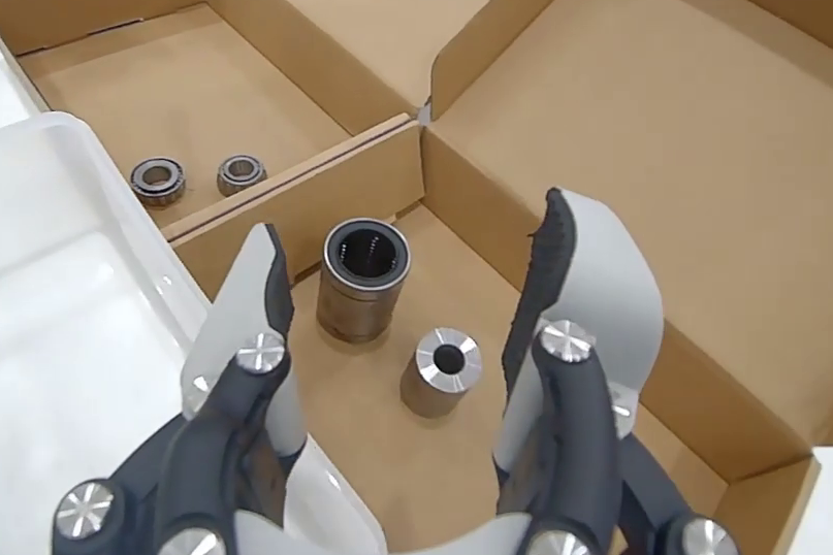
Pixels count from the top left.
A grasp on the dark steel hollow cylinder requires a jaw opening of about 46 mm.
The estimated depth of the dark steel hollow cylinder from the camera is 268 mm.
